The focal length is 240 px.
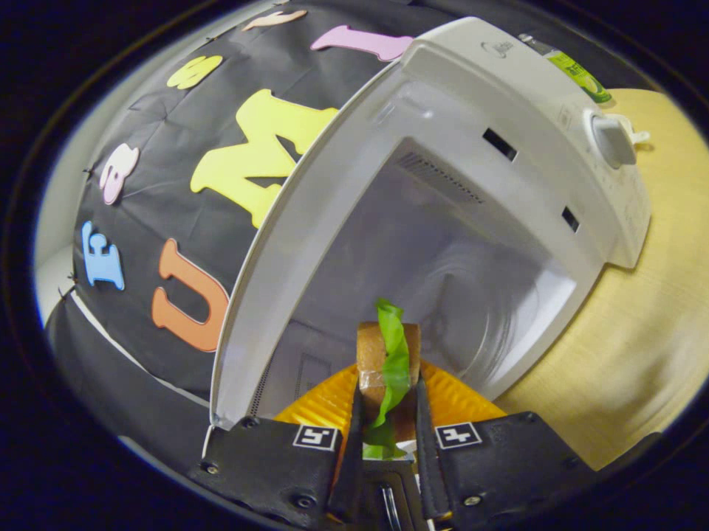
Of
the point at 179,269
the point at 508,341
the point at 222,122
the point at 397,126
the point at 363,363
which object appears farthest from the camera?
the point at 179,269

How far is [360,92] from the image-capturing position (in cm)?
7.1

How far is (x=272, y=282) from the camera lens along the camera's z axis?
96 millimetres

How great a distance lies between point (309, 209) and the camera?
8.7 centimetres

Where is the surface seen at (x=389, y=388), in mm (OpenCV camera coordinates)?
(15, 67, 99)

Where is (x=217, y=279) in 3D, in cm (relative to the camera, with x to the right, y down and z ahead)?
(-35.7, 3.9, 54.0)

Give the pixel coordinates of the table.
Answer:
(650, 324)

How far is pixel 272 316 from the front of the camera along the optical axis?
0.10 metres

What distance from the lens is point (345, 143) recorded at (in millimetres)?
79

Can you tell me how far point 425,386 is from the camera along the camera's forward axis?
0.10m

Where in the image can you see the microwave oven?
[495, 184]

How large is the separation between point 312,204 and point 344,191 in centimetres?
1.3

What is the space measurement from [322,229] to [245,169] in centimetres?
53.0

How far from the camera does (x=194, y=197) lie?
1.631ft

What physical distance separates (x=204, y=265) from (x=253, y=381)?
0.54 metres

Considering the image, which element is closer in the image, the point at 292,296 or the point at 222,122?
the point at 292,296

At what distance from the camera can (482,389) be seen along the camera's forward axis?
15.3cm

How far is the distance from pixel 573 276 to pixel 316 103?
60.5 cm

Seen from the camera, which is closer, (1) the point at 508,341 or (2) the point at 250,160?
(1) the point at 508,341
